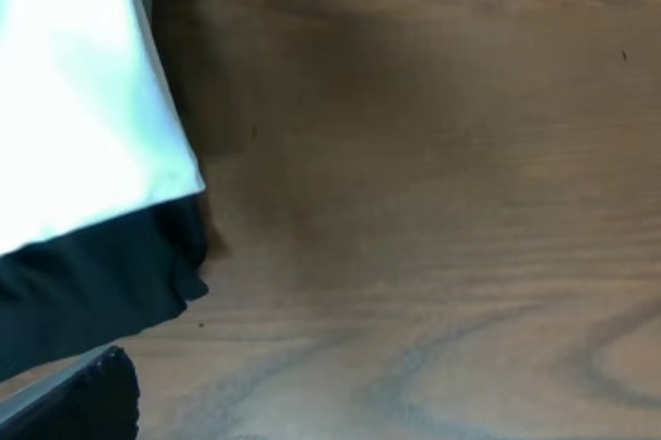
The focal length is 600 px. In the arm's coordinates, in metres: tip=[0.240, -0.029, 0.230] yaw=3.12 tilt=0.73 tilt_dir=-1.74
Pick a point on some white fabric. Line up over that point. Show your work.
White fabric: at (0, 139)
Where the gripper would land: (348, 336)
Offset right in the image ≈ -0.137 m
Offset up in the image ≈ 0.072 m
Image right, in the arm's axes = (cos(yaw), sin(yaw)) = (cos(3.12), sin(3.12)) = (-1.000, 0.022)
Image up, in the arm's axes = (-sin(yaw), cos(yaw)) = (-0.022, -1.000)
Move = offset right · image right + offset up · image up = -0.137 · (-1.000, 0.022) + 0.072 · (-0.022, -1.000) = (0.135, -0.075) m
Target = tip + move = (0.240, -0.029) + (0.135, -0.075) = (0.375, -0.104) m
Length of the move = √(0.135² + (-0.075)²) = 0.154 m
Lined up before the move (within 0.02 m)? 0.154 ≥ 0.02, so no
